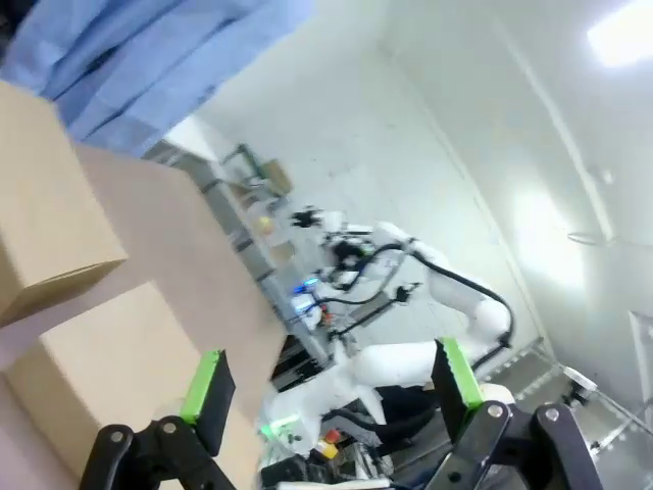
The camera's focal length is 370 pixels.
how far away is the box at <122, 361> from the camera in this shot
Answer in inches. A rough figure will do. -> I'd estimate 12 inches.
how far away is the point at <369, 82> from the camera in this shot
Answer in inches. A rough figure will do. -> I'd estimate 146 inches.
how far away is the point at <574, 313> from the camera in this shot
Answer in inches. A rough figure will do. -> I'd estimate 113 inches.
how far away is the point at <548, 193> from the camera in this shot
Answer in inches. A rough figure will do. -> I'd estimate 100 inches.
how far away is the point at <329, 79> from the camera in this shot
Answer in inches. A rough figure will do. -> I'd estimate 146 inches.
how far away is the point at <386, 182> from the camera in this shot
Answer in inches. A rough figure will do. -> I'd estimate 147 inches.
